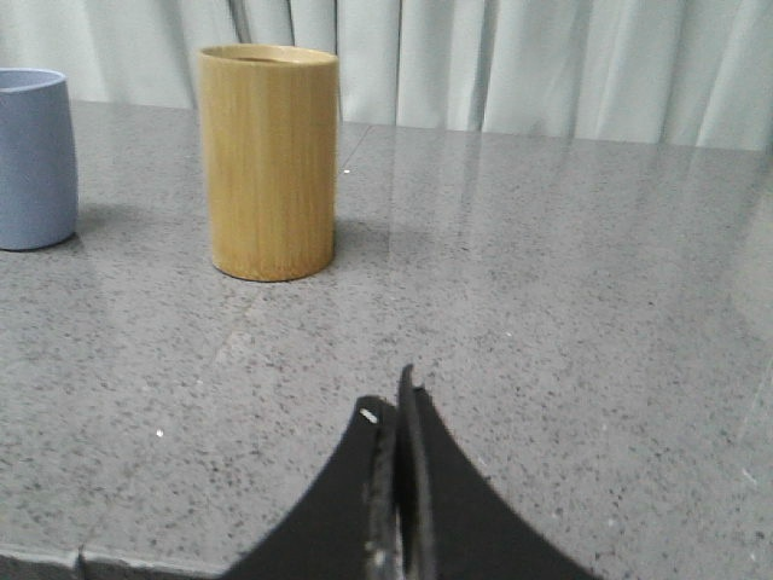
Verify: width of the cylinder @ (269, 97) > 3.2 centimetres? (Y/N)
Y
Tell me the distance between the blue cup @ (39, 172) and the cylinder @ (269, 97). A rough figure will do. Write numbers in words.
seventeen centimetres
Longest visible extent of the cylinder @ (269, 97)? A rough figure will do. Write numbers in words.
fifteen centimetres
Where along the depth axis is the cylinder @ (269, 97), counting from the camera? A rough figure will do. Write numbers in words.
thirty-two centimetres
